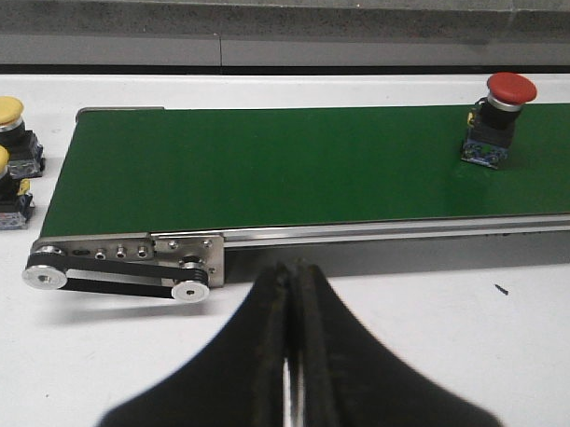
Between the spot at pixel x=449, y=357 and the spot at pixel x=47, y=158, the one that lies farther from the camera is the spot at pixel x=47, y=158.
Between the spot at pixel x=141, y=369 and the spot at pixel x=228, y=162, the one that lies farther from the camera is the spot at pixel x=228, y=162.
Between the spot at pixel x=500, y=155 and the spot at pixel x=555, y=81, the one that lies farther from the camera is the spot at pixel x=555, y=81.
From the lens, the spot at pixel x=352, y=221 is about 36 cm away.
